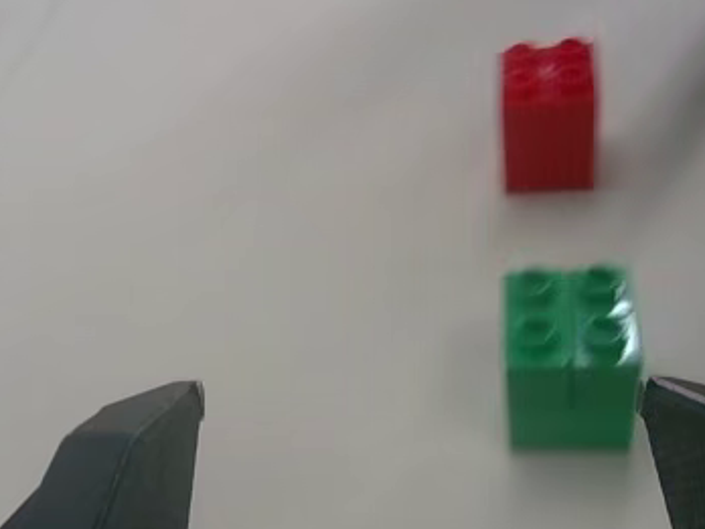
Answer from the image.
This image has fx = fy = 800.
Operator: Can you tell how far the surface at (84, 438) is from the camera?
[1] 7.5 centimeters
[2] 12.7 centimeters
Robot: [1] 7.5 centimeters
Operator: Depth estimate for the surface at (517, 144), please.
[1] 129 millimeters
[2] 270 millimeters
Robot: [2] 270 millimeters
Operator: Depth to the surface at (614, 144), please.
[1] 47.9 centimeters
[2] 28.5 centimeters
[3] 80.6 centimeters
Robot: [2] 28.5 centimeters
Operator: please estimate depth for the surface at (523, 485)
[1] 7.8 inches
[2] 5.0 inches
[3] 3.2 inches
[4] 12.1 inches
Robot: [1] 7.8 inches
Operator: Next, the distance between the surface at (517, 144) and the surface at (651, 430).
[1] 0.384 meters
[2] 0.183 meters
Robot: [2] 0.183 meters
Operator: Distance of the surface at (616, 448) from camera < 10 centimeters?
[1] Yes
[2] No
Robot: [2] No
